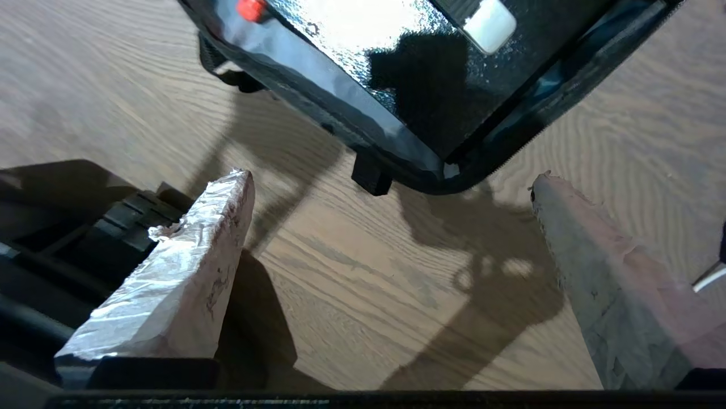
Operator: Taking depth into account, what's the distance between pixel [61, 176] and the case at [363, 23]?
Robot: 459 mm
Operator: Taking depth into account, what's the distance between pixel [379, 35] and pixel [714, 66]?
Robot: 376 mm
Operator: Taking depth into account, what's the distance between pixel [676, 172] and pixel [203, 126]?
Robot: 556 mm
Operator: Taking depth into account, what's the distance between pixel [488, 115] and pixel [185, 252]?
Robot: 227 mm
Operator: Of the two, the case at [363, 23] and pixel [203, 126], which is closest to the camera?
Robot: the case at [363, 23]
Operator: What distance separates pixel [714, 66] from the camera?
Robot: 369 mm
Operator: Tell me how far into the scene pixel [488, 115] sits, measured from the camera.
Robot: 255 mm
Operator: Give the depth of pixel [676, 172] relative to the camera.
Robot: 417 mm
